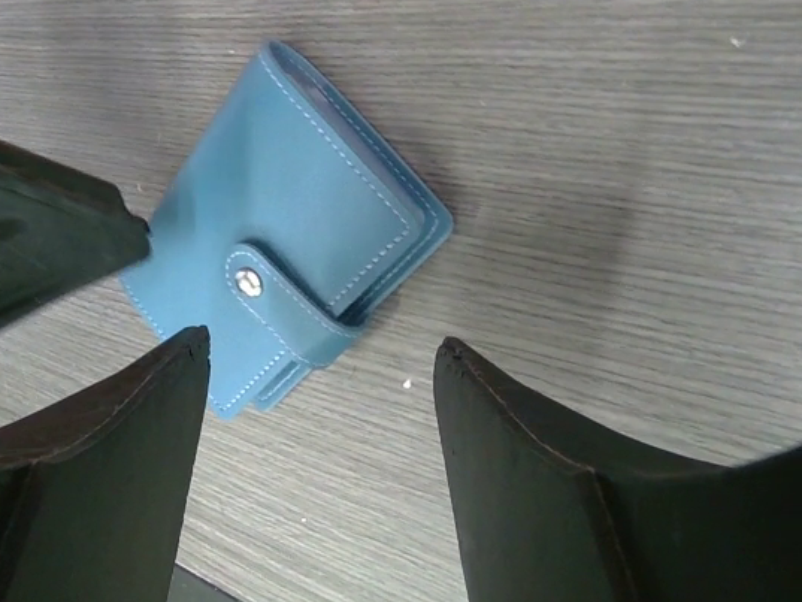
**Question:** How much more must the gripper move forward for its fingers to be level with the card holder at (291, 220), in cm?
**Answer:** 4.2 cm forward.

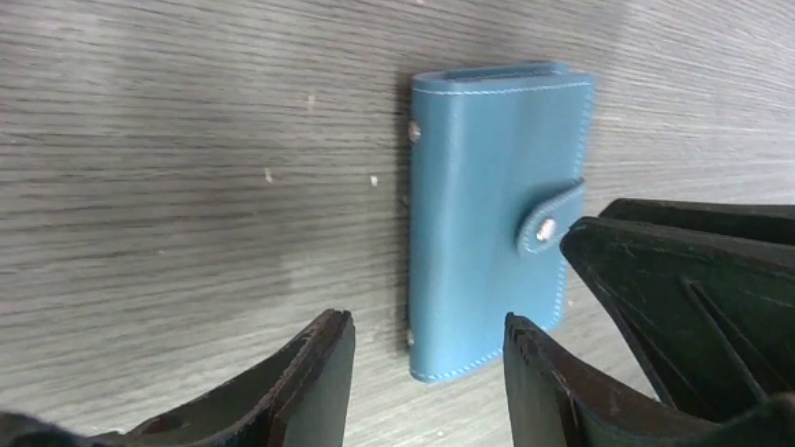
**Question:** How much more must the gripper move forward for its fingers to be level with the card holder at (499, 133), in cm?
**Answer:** 5.4 cm forward.

